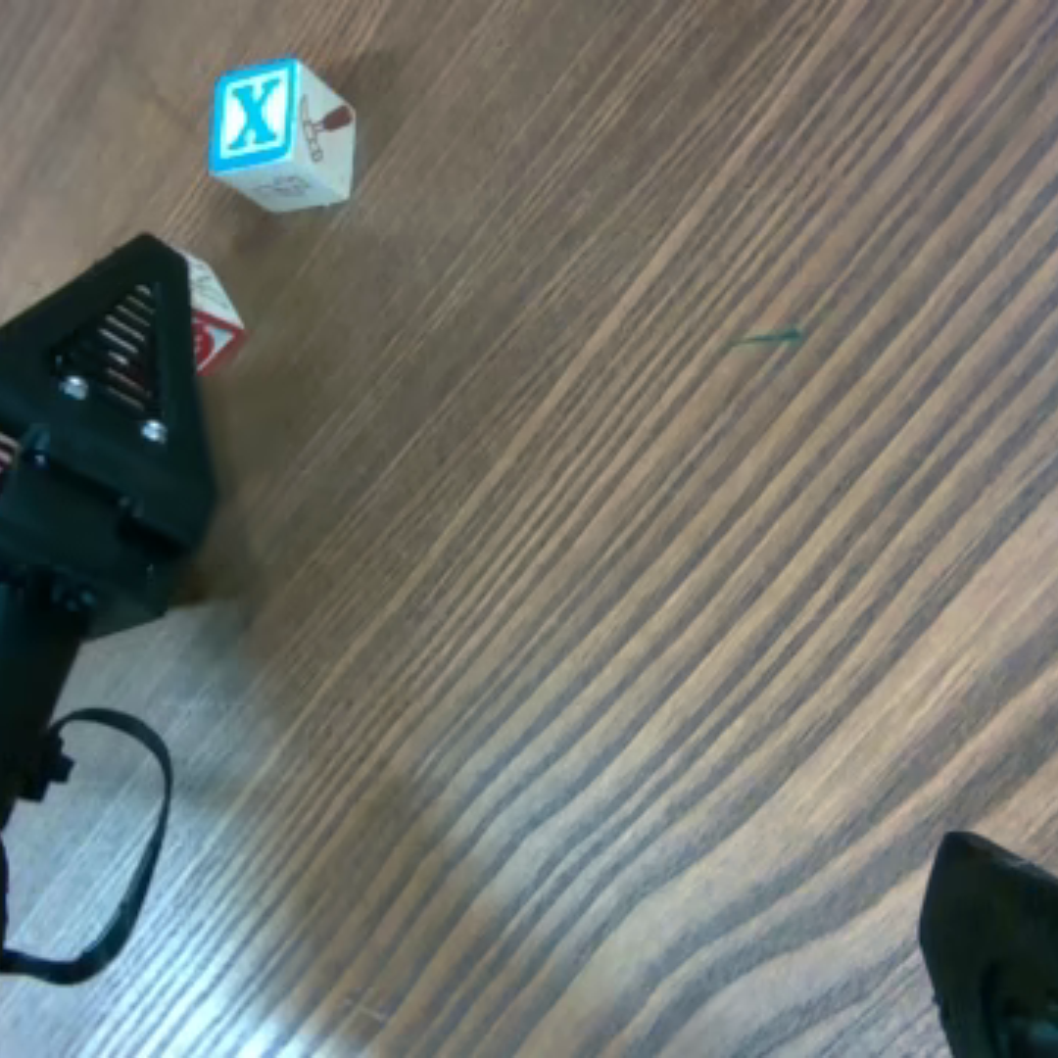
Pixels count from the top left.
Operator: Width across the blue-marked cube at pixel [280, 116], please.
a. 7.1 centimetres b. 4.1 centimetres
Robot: b
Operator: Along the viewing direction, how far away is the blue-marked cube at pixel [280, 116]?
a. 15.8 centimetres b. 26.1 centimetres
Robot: b
